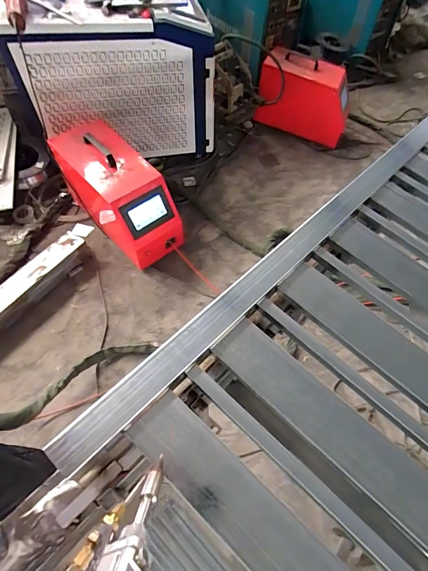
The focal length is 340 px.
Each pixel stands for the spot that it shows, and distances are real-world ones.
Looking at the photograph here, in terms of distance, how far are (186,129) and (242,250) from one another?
729mm

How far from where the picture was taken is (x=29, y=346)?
1440 mm

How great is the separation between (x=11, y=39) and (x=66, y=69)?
203mm

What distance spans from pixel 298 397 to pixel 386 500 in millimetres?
167

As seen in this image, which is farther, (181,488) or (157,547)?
(157,547)

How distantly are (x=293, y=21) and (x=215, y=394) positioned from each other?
8.405ft

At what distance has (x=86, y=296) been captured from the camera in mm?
1576

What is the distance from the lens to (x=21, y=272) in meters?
1.494

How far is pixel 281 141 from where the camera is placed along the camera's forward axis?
2213 millimetres

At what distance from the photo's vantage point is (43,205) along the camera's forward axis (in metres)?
1.819

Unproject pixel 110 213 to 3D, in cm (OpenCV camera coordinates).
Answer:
(-50.2, -35.2, 177.1)

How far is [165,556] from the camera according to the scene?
1038mm

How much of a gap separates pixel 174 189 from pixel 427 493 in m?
1.780

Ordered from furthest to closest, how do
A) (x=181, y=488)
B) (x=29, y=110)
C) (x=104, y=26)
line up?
(x=29, y=110)
(x=104, y=26)
(x=181, y=488)

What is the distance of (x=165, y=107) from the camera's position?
175.6cm

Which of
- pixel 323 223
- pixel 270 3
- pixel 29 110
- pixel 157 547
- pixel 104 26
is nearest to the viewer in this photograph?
pixel 323 223

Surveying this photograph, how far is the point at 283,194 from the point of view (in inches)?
79.22

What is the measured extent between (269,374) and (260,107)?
205.0 cm

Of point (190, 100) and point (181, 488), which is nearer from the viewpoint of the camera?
point (181, 488)

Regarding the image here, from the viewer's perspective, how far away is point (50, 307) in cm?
155.9

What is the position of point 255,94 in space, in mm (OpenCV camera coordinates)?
(260, -1146, 2077)

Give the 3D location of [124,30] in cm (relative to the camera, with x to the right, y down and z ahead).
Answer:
(-35.1, -102.5, 145.2)

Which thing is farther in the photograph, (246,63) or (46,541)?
(246,63)
